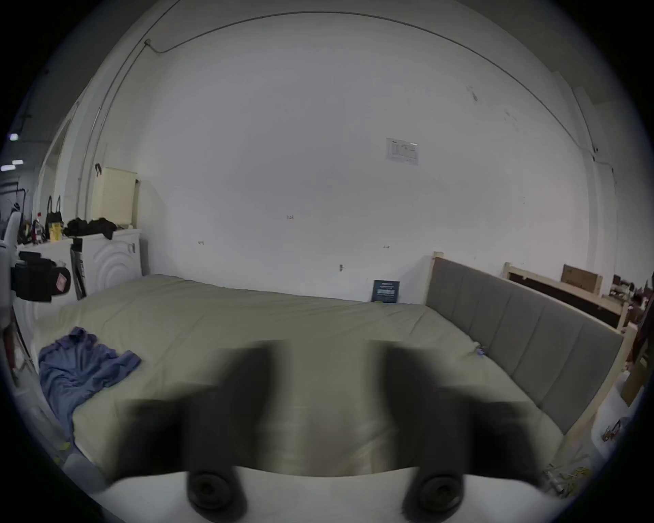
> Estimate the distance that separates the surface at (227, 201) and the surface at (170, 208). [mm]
548 mm
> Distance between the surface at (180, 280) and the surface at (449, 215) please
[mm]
1913 mm
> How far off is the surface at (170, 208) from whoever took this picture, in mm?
1138 mm
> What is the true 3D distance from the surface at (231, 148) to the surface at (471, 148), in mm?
1767 mm
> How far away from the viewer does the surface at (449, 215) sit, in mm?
1146 mm
